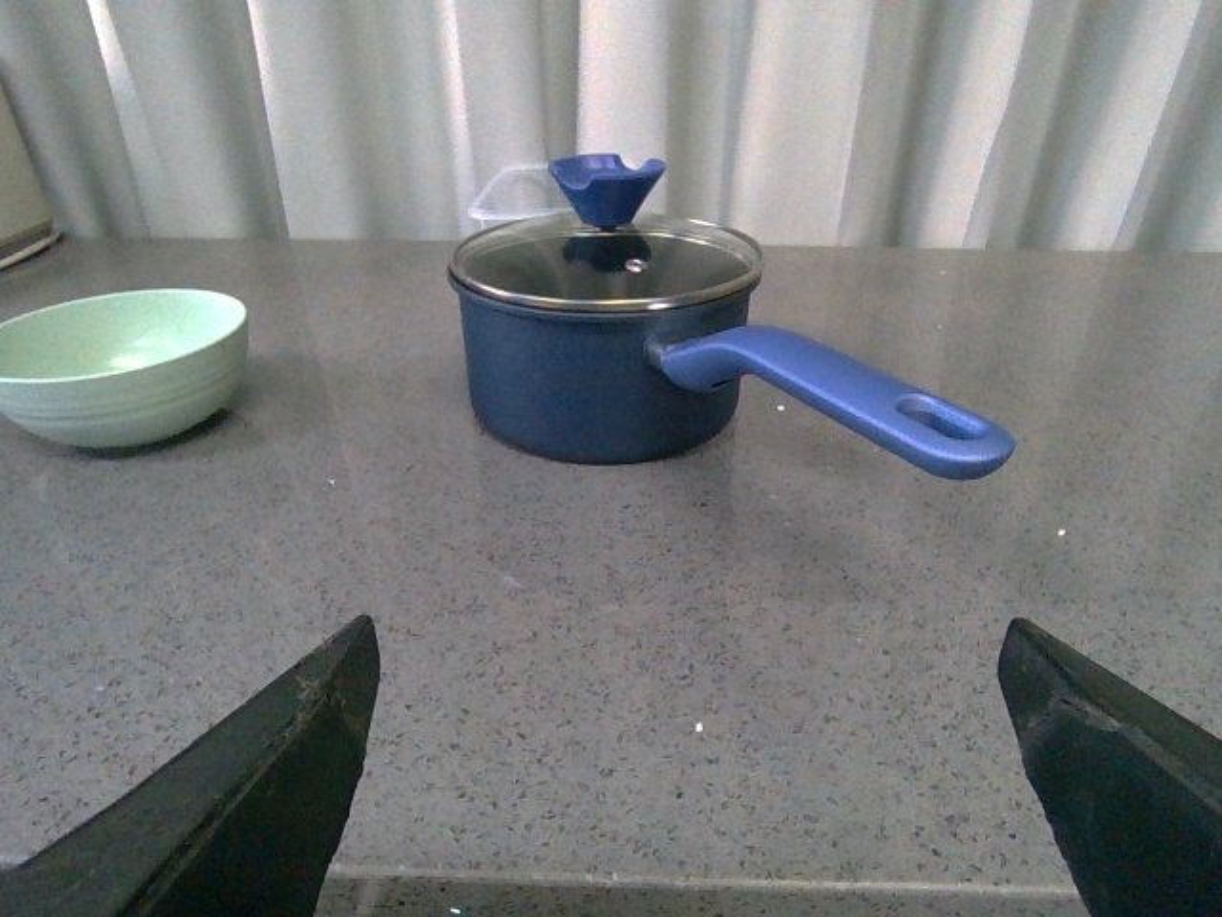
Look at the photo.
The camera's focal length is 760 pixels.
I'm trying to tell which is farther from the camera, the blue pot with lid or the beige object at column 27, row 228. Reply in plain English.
When the blue pot with lid and the beige object at column 27, row 228 are compared by camera distance, the farther is the beige object.
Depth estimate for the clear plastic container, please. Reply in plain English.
Seen from the camera, the clear plastic container lies at a depth of 763 millimetres.
